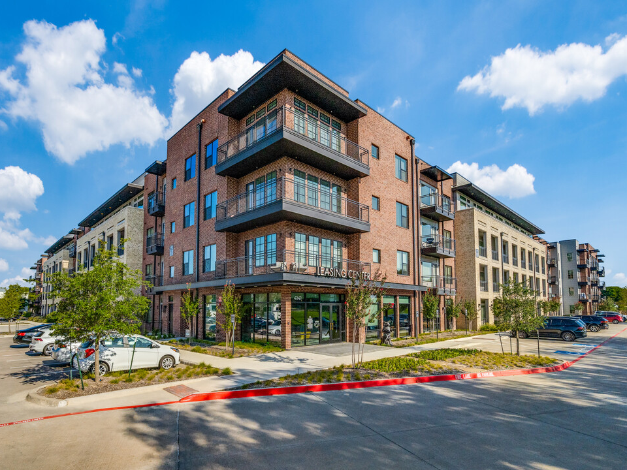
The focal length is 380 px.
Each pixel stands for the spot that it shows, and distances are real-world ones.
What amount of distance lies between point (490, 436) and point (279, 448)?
4186 millimetres

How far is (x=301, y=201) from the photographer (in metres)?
21.0

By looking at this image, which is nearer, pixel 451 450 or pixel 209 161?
pixel 451 450

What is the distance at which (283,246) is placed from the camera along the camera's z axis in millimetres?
20241

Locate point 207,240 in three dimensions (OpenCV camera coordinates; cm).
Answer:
(-728, 37, 2578)

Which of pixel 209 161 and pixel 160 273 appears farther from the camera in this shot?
pixel 160 273

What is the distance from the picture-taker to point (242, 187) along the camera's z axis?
78.6 feet

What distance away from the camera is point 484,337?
29.9 metres

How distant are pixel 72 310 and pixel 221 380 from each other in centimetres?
496

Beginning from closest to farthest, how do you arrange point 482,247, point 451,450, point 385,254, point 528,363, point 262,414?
point 451,450
point 262,414
point 528,363
point 385,254
point 482,247

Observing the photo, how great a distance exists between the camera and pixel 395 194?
2783cm

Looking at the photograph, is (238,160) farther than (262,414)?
Yes

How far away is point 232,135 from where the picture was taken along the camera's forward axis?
24.4 m

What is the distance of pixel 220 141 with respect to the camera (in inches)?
988

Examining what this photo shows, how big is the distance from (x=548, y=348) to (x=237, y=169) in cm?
2218

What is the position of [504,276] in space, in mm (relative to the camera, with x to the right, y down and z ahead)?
(21238, 4599, 43039)

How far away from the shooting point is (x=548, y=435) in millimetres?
7781

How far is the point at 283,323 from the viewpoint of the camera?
64.8 ft

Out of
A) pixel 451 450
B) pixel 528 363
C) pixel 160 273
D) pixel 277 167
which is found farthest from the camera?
pixel 160 273

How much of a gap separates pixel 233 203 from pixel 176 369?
11.7 m

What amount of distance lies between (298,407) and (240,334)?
14.0m

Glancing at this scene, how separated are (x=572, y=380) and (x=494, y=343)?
1217 cm

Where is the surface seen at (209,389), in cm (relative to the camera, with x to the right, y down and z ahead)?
(-299, 443, 1085)
